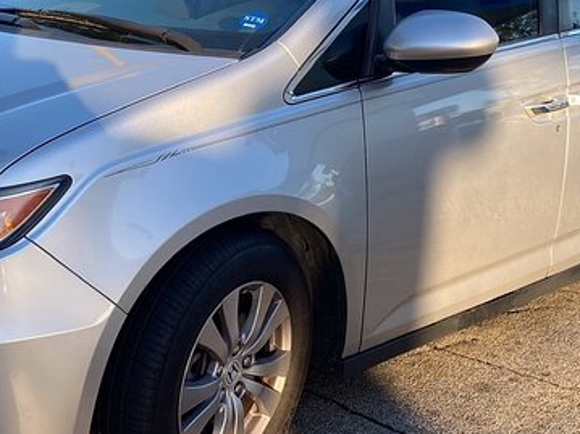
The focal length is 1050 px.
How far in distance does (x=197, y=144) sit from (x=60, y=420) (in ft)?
2.48

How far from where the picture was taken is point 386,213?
125 inches

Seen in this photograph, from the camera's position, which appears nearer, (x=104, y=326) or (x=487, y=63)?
(x=104, y=326)

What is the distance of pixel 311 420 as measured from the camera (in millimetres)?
3543

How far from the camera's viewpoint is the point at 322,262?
10.3 feet

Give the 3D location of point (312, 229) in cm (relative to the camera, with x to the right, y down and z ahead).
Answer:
(6, 4, 302)

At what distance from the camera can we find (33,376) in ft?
7.84

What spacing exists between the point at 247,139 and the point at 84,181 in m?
0.52

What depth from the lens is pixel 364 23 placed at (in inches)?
125

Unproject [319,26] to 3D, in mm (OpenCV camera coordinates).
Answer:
(85, -555, 3054)

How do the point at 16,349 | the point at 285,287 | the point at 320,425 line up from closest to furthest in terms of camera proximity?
the point at 16,349, the point at 285,287, the point at 320,425

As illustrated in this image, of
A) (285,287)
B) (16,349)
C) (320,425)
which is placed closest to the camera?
(16,349)

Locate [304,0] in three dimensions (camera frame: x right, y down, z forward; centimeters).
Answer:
(4, -65, 315)

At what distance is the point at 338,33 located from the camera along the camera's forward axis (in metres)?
3.09

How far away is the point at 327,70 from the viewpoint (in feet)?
10.0

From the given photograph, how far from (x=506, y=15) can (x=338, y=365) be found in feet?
4.48

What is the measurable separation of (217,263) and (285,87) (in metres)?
0.55

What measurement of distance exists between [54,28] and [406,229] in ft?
4.18

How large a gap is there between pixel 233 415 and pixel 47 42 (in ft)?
4.03

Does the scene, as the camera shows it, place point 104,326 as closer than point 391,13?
Yes

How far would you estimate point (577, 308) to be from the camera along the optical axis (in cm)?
471

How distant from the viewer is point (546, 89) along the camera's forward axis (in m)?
3.72
